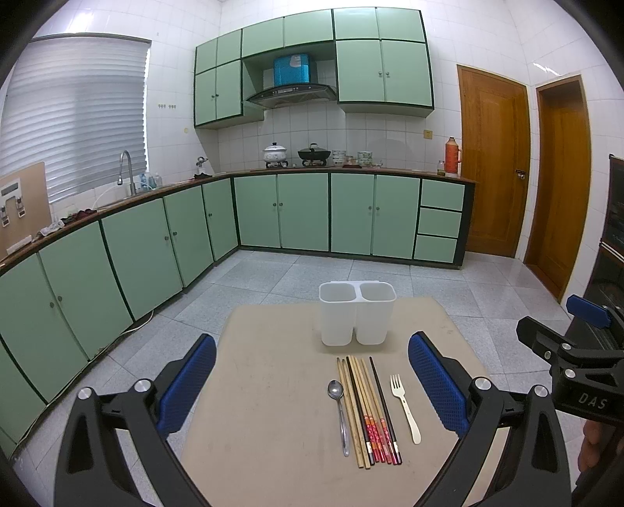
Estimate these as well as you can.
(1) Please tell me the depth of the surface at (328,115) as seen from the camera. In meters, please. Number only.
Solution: 2.072
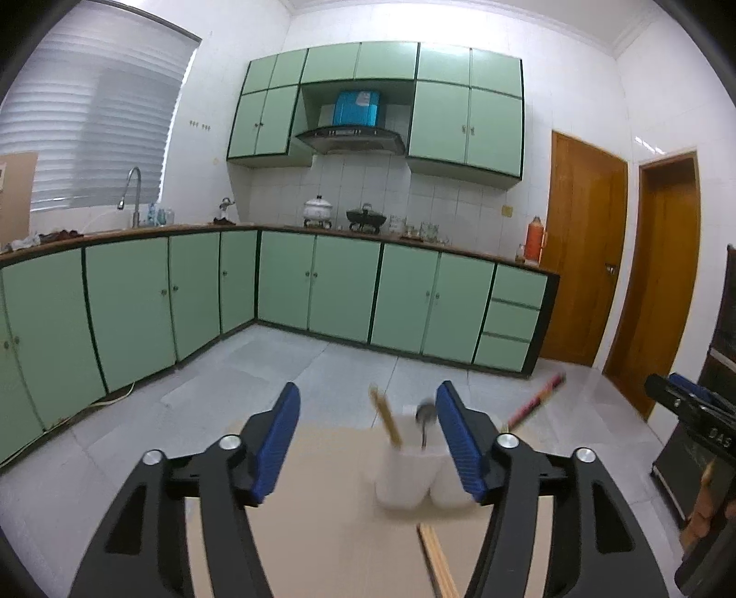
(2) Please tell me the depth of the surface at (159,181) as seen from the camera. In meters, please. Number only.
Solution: 1.403
